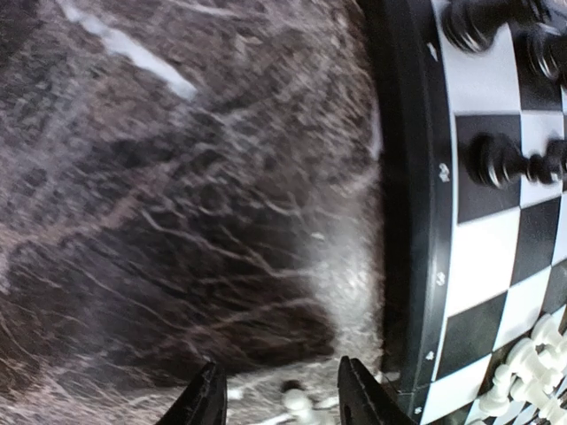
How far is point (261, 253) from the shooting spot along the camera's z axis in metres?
0.087

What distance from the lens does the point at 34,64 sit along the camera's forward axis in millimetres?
61

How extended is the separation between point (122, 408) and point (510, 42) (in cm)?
19.1

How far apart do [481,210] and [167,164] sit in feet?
0.297

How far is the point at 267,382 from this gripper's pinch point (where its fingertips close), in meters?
0.012

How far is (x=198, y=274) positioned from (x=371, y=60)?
0.080 m

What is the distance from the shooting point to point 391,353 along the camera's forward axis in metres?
0.098

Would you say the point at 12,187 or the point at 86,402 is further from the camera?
the point at 86,402

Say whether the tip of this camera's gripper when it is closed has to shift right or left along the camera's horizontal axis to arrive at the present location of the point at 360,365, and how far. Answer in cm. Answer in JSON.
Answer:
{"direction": "right", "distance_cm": 2.3}

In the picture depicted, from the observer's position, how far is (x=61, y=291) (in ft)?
0.260

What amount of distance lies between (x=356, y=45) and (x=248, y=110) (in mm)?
37

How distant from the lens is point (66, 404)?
9.0 cm

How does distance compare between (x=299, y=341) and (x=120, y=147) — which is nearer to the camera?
(x=120, y=147)

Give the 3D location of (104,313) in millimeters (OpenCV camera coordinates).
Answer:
(-55, 32, 83)

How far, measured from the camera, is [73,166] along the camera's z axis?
71mm

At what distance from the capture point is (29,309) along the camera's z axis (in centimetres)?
7.8

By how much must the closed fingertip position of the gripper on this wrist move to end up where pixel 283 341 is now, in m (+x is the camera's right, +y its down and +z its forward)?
(0.000, -0.011, 0.003)

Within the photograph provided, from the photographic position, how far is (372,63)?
7.7 centimetres

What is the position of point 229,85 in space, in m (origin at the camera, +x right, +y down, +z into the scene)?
(-0.012, -0.033, 0.074)

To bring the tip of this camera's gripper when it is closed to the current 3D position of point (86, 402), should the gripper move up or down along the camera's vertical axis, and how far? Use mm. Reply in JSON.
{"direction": "down", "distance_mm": 24}

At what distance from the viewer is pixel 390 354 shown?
0.099m

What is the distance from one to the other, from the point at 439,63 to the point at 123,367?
13.6 cm

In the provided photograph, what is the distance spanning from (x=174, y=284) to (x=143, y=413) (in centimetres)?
6.4

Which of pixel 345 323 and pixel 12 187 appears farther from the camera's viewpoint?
pixel 345 323

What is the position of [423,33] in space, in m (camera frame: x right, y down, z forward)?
(0.037, -0.045, 0.061)
